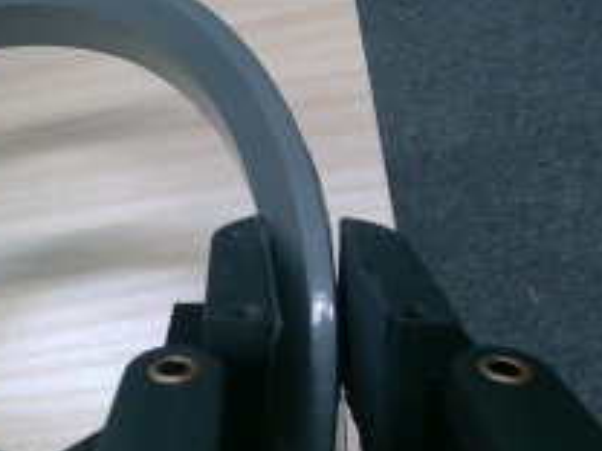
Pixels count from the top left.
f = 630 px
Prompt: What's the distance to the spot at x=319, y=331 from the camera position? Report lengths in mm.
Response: 92 millimeters.

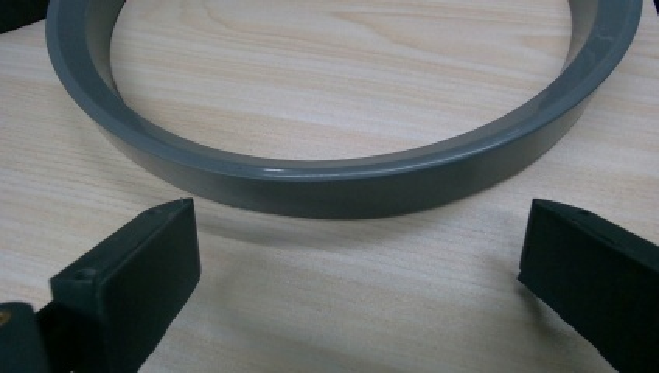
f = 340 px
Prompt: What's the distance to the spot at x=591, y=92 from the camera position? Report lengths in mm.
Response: 105 millimeters.

